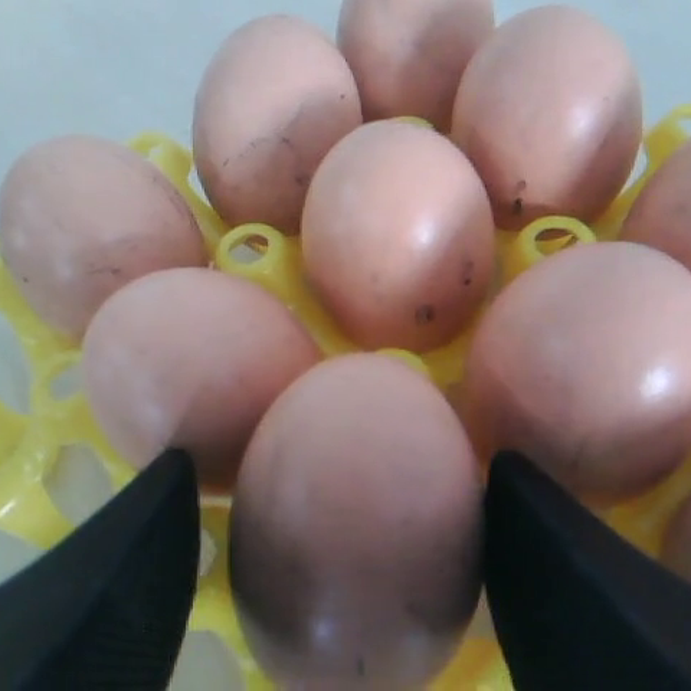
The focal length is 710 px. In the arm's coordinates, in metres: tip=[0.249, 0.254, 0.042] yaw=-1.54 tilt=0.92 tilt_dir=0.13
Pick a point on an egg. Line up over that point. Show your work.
Egg: at (359, 554)
Where the gripper would land: (344, 502)
Error right in the picture ≈ 0.005 m
Error up in the picture ≈ -0.013 m
Picture right, in the arm's axes = (cos(yaw), sin(yaw)) = (cos(-1.54), sin(-1.54)) = (0.031, -1.000)
Picture up, in the arm's axes = (-sin(yaw), cos(yaw)) = (1.000, 0.031)
Move = error right × picture right + error up × picture up = 0.005 × (0.031, -1.000) + (-0.013) × (1.000, 0.031) = (-0.013, -0.005) m
Goal = tip + move = (0.249, 0.254) + (-0.013, -0.005) = (0.236, 0.249) m
Distance to move = √((-0.013)² + (-0.005)²) = 0.014 m
Lined up to begin with (within 0.02 m)? 0.014 < 0.02, so yes
